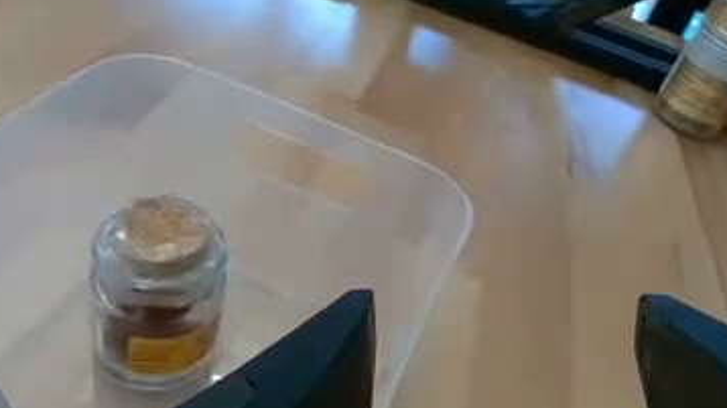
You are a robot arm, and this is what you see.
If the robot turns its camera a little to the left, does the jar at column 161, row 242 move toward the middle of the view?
Yes
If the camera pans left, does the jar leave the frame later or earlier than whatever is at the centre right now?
Later
